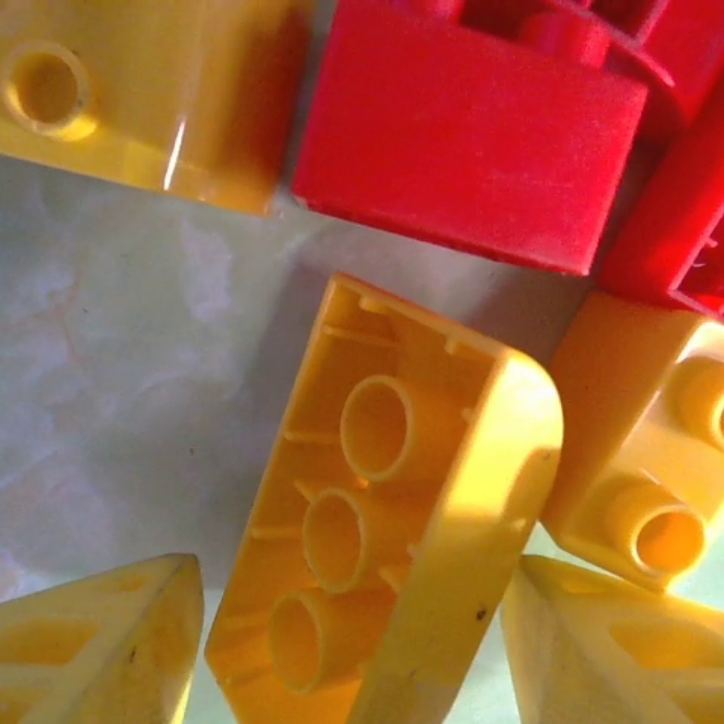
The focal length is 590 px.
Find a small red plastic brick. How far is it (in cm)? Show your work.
Location: (456, 136)
Opposite edges: (320, 79), (625, 159)
Apparent size = √((625 − 320)² + (159 − 79)²) = 315 px
True size ≈ 3.1 cm
Depth = focal length × true size ÷ apparent size = 590 × 3.1 ÷ 315 = 5.8 cm
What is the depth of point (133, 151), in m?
0.068
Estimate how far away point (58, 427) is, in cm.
9.5
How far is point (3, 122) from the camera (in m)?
0.066
